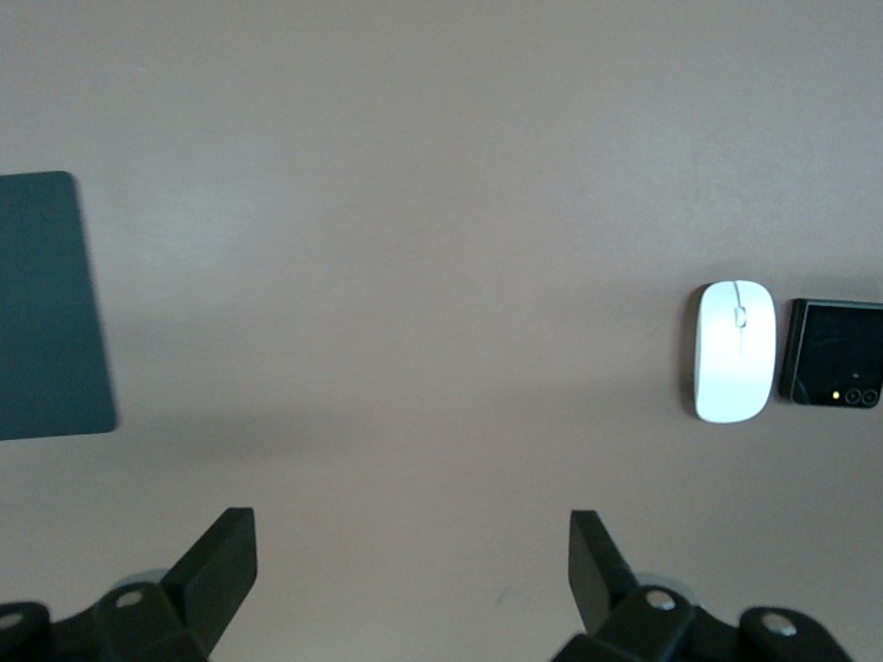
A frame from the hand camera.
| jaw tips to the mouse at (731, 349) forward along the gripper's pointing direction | 0.237 metres |
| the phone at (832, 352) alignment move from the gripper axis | 0.312 metres to the right, 0.028 metres up |
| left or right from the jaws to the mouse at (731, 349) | Right |
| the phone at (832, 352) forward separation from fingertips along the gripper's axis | 0.253 metres |
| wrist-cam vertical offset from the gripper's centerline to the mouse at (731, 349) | 0.032 metres up |
